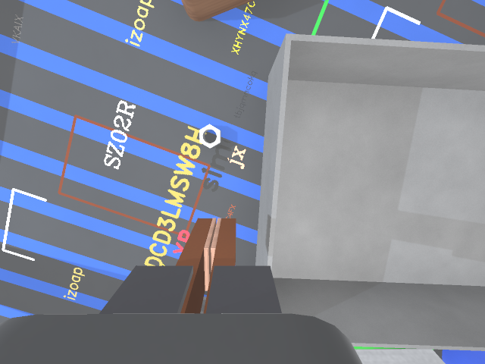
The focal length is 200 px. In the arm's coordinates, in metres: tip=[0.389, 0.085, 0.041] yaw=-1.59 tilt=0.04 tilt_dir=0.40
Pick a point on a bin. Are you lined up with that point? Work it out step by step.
Bin: pixel (377, 189)
Where the gripper would land: (226, 198)
Gap right in the image ≈ 0.129 m
Gap up in the image ≈ 0.011 m
Image right, in the arm's axes = (cos(yaw), sin(yaw)) = (cos(-1.59), sin(-1.59)) = (-0.019, -1.000)
Image up, in the arm's axes = (-sin(yaw), cos(yaw)) = (1.000, -0.019)
Move = gap right × image right + gap up × image up = 0.129 × (-0.019, -1.000) + 0.011 × (1.000, -0.019) = (0.009, -0.129) m
New position = tip + move = (0.389, 0.085) + (0.009, -0.129) = (0.398, -0.044) m
Length of the move = √(0.009² + (-0.129)²) = 0.129 m
Lined up (within 0.02 m)? 0.129 ≥ 0.02, so no
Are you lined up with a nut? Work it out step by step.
Nut: pixel (204, 131)
Where the gripper would land: (226, 198)
Gap right in the image ≈ -0.017 m
Gap up in the image ≈ 0.056 m
Image right, in the arm's axes = (cos(yaw), sin(yaw)) = (cos(-1.59), sin(-1.59)) = (-0.019, -1.000)
Image up, in the arm's axes = (-sin(yaw), cos(yaw)) = (1.000, -0.019)
Move = gap right × image right + gap up × image up = -0.017 × (-0.019, -1.000) + 0.056 × (1.000, -0.019) = (0.056, 0.016) m
New position = tip + move = (0.389, 0.085) + (0.056, 0.016) = (0.445, 0.101) m
Length of the move = √(0.056² + 0.016²) = 0.058 m
Lined up (within 0.02 m)? 0.058 ≥ 0.02, so no
